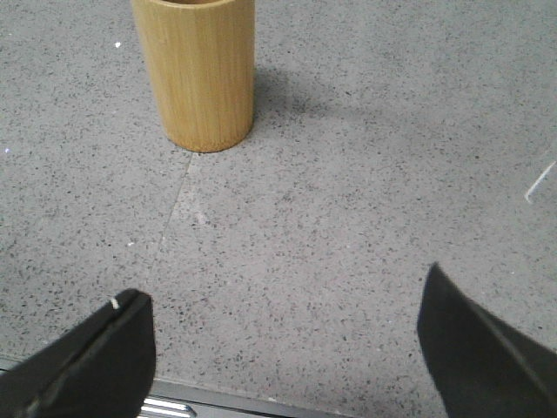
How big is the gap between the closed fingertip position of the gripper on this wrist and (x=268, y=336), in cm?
16.9

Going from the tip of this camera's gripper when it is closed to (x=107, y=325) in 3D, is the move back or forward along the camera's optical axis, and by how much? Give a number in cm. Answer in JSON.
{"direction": "back", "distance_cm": 2.5}

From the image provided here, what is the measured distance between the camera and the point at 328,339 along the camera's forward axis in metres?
0.276

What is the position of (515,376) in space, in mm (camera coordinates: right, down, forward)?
(40, 30, 72)

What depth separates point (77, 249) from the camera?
305 mm

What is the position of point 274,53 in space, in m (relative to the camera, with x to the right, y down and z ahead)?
(-0.001, -0.146, 0.433)

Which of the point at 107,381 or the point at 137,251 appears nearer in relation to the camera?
the point at 107,381

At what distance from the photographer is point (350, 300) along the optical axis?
291 millimetres

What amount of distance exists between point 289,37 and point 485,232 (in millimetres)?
271

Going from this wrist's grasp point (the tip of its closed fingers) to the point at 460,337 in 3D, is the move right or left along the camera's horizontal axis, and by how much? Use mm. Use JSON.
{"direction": "right", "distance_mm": 36}

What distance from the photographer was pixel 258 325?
0.918 feet

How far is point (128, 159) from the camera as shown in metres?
0.351

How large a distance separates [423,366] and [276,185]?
0.164 meters

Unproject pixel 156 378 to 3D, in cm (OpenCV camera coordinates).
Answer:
(-7.2, 10.8, 26.0)

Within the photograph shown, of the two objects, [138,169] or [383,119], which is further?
[383,119]

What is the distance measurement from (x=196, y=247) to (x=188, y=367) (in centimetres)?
8.1

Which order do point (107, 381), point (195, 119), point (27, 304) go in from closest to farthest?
point (107, 381) < point (27, 304) < point (195, 119)

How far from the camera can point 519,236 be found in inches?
12.78

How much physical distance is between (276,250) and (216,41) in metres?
0.147

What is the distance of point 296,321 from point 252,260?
0.172 feet

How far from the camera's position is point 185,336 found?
27.4 centimetres

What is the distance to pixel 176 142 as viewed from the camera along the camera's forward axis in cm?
35.7

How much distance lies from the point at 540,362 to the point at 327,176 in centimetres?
27.9

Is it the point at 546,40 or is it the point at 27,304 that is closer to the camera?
the point at 27,304

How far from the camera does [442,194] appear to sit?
0.344 metres

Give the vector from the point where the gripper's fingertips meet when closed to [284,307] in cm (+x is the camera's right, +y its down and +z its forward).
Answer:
(0.3, 4.1, 17.0)

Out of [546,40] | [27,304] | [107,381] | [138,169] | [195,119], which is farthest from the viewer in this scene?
[546,40]
